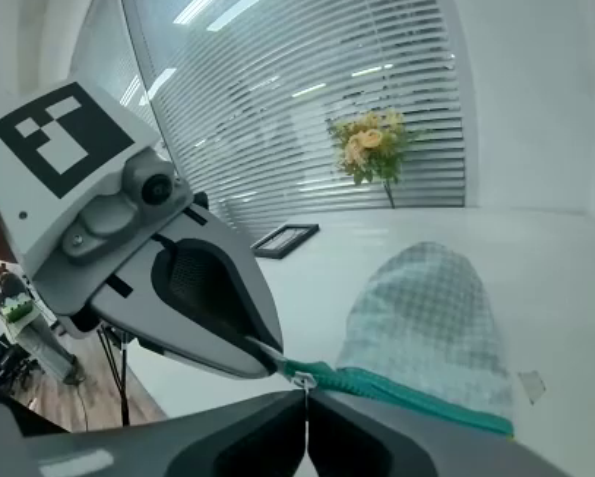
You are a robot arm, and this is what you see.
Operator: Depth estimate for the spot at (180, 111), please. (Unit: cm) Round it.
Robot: The estimated depth of the spot at (180, 111) from the camera is 84 cm.
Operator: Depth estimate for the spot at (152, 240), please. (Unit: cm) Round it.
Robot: The estimated depth of the spot at (152, 240) from the camera is 11 cm.
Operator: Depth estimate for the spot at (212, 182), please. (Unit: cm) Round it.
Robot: The estimated depth of the spot at (212, 182) from the camera is 94 cm.
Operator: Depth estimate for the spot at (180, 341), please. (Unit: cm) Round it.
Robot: The estimated depth of the spot at (180, 341) from the camera is 9 cm.
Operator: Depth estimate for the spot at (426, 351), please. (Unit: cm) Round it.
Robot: The estimated depth of the spot at (426, 351) from the camera is 16 cm.
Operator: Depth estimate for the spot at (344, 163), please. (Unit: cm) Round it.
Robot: The estimated depth of the spot at (344, 163) from the camera is 51 cm.
